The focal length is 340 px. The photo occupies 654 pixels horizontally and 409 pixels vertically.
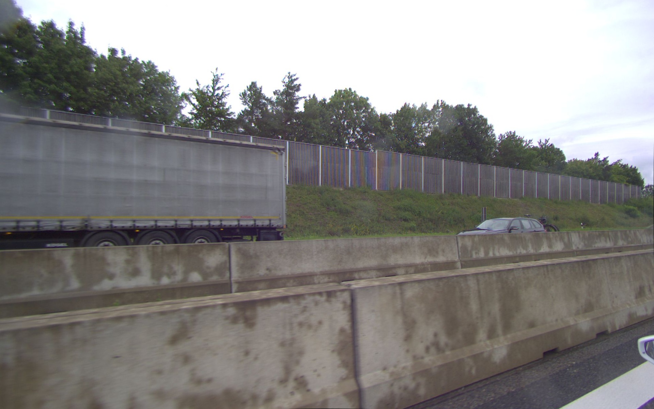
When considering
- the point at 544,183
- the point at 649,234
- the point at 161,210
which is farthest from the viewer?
the point at 544,183

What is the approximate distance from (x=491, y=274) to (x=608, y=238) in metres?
14.2

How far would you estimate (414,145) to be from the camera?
47.0 meters

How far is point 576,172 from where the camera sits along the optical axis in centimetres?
7115

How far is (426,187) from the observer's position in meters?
46.6

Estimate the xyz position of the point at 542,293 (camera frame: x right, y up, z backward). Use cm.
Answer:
(235, -92, -370)

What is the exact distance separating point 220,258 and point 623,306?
6.09 metres

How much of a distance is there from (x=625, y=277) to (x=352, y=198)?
100 feet

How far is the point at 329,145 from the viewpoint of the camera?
3874cm

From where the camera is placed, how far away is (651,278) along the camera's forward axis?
5254 mm

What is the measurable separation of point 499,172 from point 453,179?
11.4 metres

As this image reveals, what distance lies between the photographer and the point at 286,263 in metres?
6.52

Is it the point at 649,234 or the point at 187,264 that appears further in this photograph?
the point at 649,234

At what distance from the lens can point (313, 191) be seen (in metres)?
13.1

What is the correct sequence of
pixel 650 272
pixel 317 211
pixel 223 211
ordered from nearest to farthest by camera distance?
1. pixel 650 272
2. pixel 223 211
3. pixel 317 211

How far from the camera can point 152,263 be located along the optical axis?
17.4 feet

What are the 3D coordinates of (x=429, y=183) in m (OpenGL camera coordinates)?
(13.94, 3.09, -46.83)

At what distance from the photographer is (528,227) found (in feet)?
36.2

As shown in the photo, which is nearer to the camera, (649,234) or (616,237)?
(616,237)

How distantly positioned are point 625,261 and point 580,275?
1355mm

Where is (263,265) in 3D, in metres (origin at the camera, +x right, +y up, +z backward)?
(-1.23, -1.04, -6.22)

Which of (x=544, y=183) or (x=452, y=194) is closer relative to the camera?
(x=452, y=194)

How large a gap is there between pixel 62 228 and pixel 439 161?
45553mm
